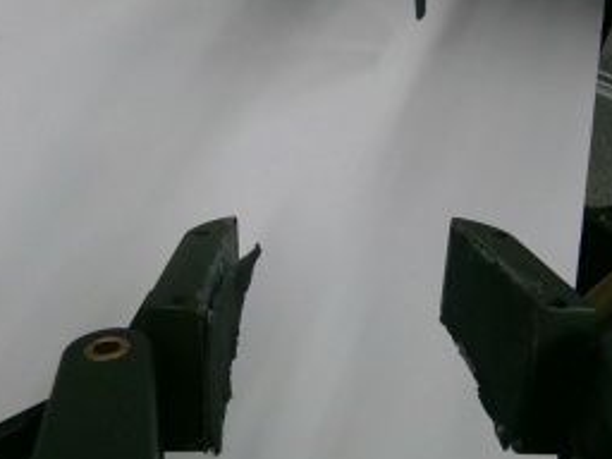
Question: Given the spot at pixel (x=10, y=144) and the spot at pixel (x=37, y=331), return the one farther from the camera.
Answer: The spot at pixel (x=10, y=144).

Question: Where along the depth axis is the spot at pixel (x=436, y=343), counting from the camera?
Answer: 0.213 m.

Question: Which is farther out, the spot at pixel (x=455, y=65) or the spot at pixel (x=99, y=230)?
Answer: The spot at pixel (x=455, y=65).

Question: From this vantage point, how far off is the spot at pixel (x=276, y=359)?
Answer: 0.198 m.

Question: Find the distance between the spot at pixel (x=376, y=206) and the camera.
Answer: 0.240 m.

